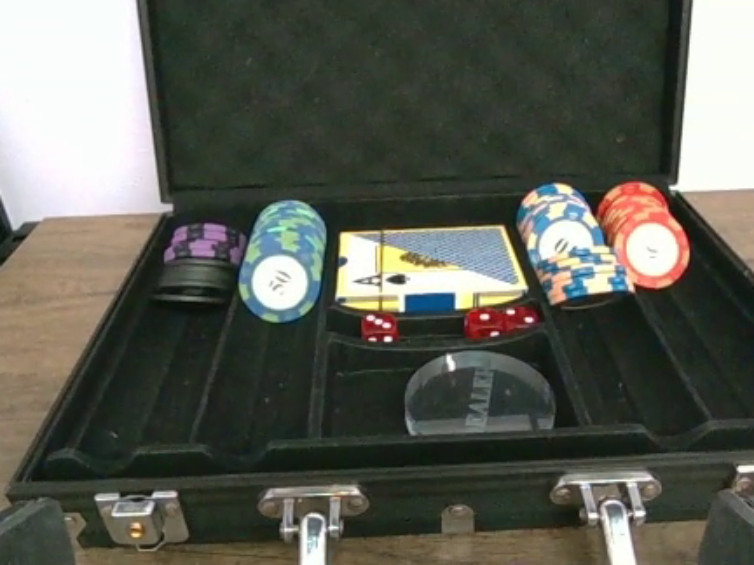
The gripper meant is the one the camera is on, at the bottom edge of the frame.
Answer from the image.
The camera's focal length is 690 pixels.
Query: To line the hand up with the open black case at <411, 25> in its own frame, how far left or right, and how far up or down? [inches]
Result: You'd move 0.6 in right and 1.9 in up.
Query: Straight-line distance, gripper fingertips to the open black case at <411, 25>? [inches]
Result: About 12.6 in.
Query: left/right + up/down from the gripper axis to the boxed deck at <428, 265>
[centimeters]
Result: It's 2.2 cm right and 6.0 cm down.
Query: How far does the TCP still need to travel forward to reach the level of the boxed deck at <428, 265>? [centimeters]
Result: Looks like 24.4 cm.
